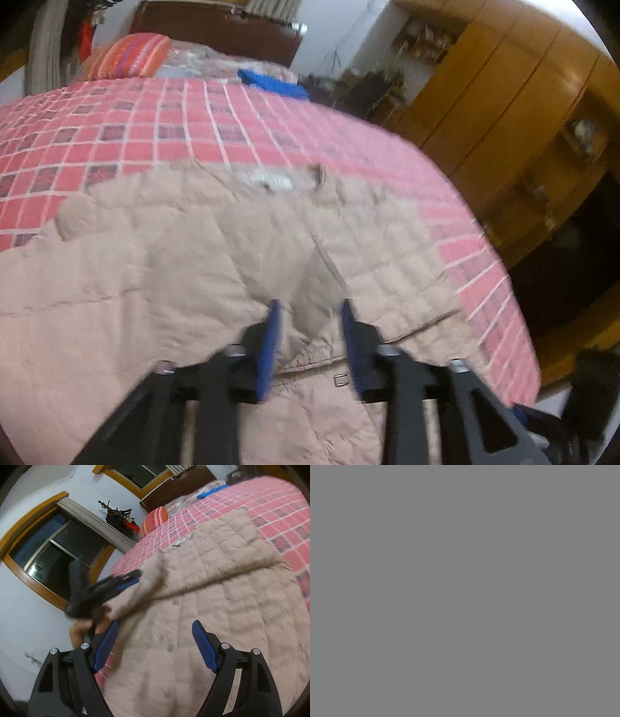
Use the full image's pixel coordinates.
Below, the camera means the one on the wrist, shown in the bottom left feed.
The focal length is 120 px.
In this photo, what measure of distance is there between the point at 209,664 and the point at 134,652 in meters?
0.230

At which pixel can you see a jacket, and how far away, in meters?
(203, 601), 0.200 meters

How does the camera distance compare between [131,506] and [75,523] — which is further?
[131,506]

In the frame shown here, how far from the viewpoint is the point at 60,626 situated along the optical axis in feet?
3.621

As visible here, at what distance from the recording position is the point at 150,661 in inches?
8.30

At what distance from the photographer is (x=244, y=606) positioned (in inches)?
5.45

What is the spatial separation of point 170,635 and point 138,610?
143 millimetres

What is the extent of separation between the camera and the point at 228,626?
14.4 cm

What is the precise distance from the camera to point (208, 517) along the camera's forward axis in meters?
0.350

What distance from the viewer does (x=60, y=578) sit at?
1.326 meters

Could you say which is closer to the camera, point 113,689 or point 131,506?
point 113,689

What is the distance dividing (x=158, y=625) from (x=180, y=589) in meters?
0.091

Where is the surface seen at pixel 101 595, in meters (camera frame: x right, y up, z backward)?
(-0.089, -0.005, -0.177)

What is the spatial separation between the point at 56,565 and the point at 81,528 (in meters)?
0.884

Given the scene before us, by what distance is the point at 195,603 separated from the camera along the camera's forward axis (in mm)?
209

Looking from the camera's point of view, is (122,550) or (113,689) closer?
(113,689)

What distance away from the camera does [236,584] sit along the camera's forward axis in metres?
0.165

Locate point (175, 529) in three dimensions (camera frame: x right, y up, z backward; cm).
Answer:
(9.0, 29.4, -49.2)
